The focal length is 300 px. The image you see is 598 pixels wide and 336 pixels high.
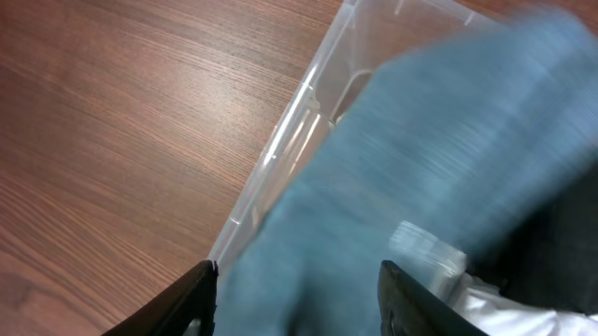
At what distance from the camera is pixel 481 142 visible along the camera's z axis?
19.8cm

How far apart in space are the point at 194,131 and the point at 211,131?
0.81 inches

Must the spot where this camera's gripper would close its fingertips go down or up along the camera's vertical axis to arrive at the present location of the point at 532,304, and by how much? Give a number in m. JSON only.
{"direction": "down", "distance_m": 0.065}

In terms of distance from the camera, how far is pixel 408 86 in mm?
207

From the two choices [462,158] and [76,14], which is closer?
[462,158]

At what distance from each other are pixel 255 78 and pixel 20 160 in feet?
1.04

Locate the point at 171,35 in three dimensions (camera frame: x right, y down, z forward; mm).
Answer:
(-151, -157, 354)

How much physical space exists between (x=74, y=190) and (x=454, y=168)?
0.41 metres

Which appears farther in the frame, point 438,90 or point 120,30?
point 120,30

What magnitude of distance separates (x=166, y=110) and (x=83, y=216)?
0.545 feet

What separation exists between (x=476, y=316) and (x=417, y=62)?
0.19 metres

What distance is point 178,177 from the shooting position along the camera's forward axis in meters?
0.35

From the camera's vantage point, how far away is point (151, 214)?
35.5cm

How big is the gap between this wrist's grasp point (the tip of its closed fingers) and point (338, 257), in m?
0.13

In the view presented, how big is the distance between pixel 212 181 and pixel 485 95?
274mm

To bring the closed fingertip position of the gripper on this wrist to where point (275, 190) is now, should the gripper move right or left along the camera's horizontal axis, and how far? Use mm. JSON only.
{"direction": "left", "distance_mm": 27}

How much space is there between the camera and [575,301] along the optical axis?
0.21 meters

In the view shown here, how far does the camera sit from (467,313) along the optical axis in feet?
0.72

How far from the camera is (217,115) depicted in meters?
0.35

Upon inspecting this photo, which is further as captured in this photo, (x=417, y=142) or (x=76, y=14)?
(x=76, y=14)

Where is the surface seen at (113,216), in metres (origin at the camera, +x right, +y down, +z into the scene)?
(-0.224, 0.057, 0.361)

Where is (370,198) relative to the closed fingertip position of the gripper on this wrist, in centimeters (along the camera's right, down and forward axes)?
(5.2, -1.2, 12.5)

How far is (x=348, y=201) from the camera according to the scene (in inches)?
8.80

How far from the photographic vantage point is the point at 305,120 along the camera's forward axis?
1.092ft

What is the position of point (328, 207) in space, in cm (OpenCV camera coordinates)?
(2.1, 2.9, 22.7)
